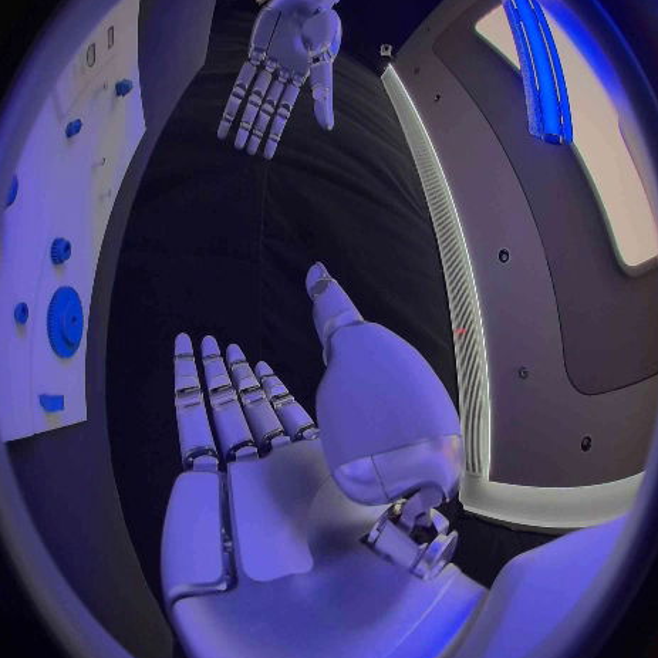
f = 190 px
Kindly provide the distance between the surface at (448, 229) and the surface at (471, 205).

About 9.5in.

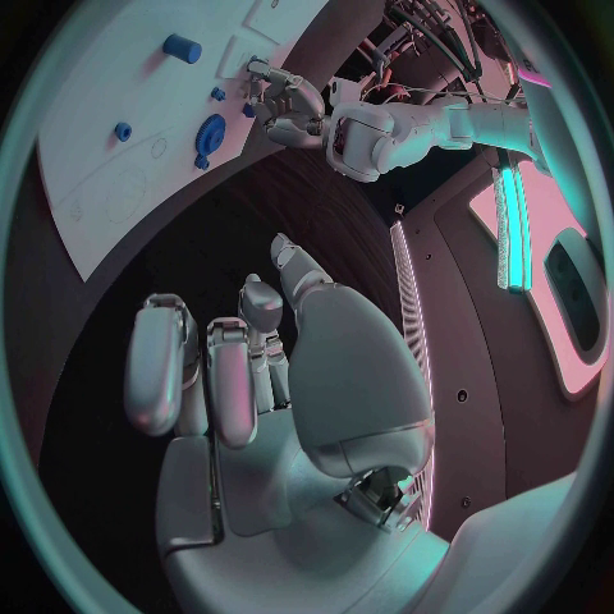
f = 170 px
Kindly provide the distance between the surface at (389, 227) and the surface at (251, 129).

About 127.5in.

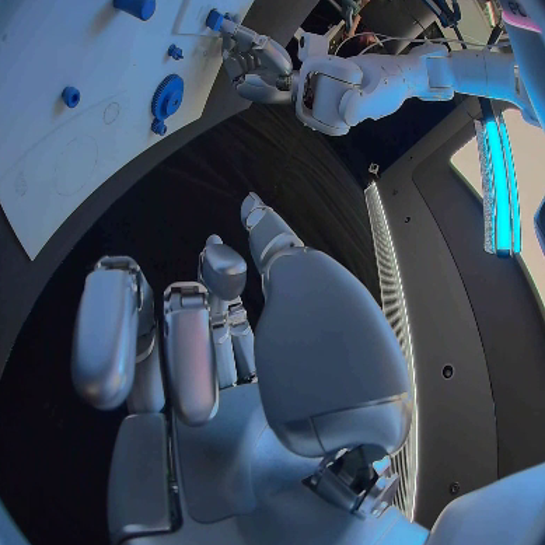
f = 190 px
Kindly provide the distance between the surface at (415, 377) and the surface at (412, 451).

About 16.6in.

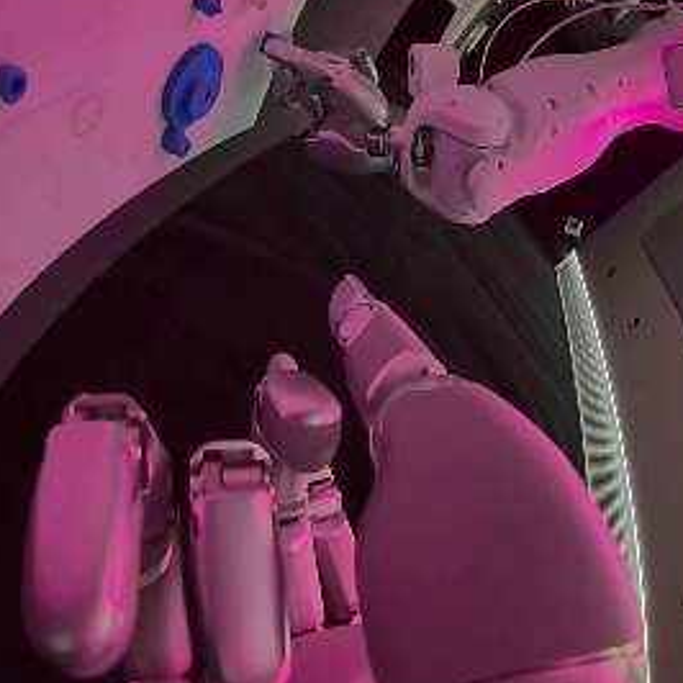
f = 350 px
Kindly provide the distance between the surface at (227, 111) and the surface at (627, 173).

About 132.2in.

